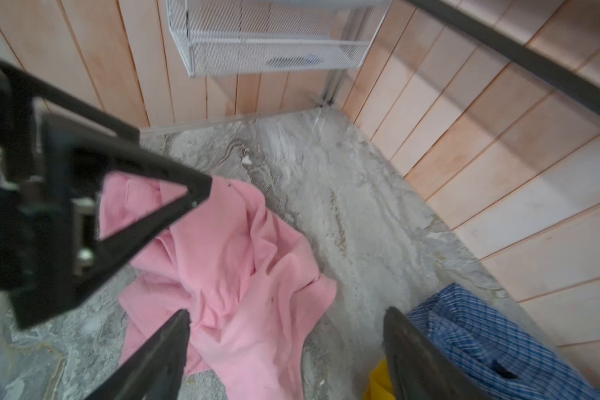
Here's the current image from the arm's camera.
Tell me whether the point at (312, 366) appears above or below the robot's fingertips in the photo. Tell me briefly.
The point at (312, 366) appears below the robot's fingertips in the photo.

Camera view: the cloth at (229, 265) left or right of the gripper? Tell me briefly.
left

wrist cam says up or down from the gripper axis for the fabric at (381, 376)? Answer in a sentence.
Move the hand down.

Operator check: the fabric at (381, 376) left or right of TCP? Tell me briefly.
Looks like right.

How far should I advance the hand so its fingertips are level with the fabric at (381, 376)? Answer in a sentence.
The fabric at (381, 376) is 81 millimeters ahead.

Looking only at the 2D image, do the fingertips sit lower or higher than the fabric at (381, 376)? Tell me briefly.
In the 2D image, the fingertips appear higher than the fabric at (381, 376).

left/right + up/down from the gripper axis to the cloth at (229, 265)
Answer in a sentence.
It's 59 millimeters left and 94 millimeters down.

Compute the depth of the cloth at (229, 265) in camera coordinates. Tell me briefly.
Roughly 250 millimeters.

